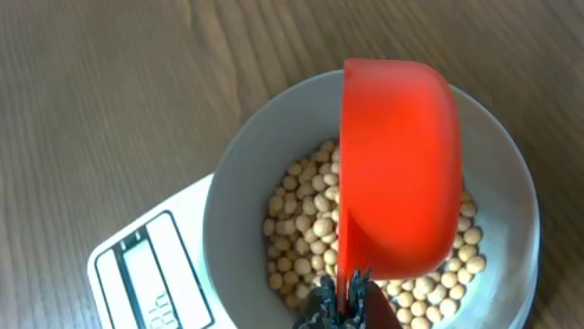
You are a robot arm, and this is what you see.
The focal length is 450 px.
Width-wise, the red-orange plastic scoop comes in at 2.9 cm.
From one end to the other, the red-orange plastic scoop is roughly 5.7 cm.
